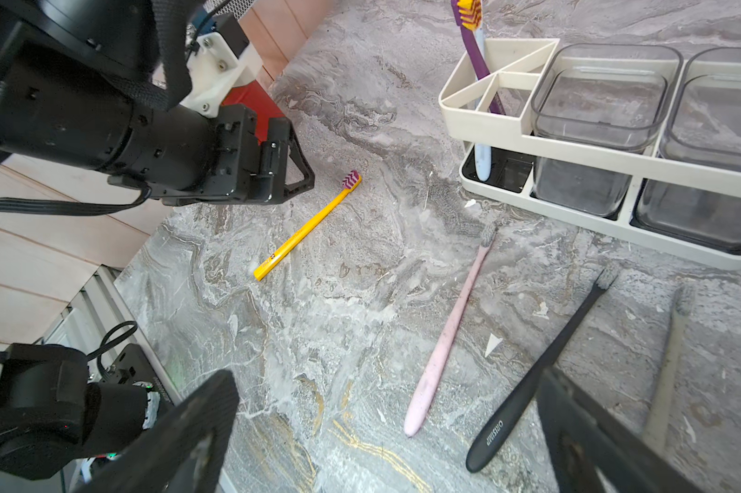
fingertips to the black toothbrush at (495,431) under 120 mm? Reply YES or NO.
NO.
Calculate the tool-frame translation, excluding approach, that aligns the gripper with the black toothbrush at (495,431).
Right 8 cm, down 15 cm.
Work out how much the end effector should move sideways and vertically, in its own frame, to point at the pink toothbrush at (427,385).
Right 3 cm, down 15 cm.
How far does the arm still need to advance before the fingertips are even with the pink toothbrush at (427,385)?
11 cm.
